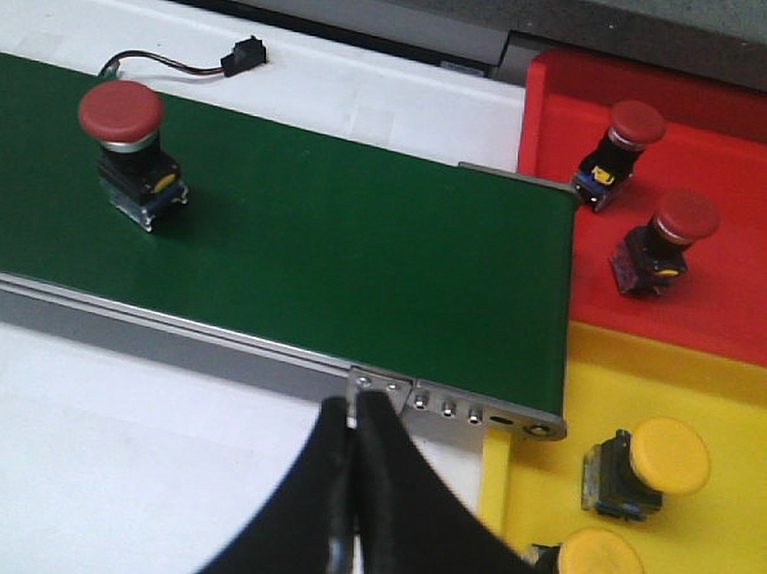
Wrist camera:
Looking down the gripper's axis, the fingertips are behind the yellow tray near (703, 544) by 187 millimetres.
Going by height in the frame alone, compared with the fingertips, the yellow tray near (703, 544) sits lower.
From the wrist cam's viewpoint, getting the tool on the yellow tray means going down.
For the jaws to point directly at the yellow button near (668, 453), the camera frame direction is down.
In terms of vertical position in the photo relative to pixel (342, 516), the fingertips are further up.
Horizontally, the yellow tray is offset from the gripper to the right.
